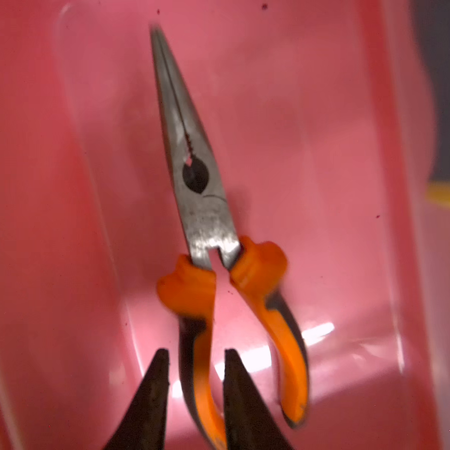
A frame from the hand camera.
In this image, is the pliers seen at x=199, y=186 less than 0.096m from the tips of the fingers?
yes
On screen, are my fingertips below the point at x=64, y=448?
no
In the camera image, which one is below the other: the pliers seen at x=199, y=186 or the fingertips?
the fingertips
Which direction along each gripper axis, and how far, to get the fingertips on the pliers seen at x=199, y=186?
right 0.003m; up 0.057m; forward 0.026m
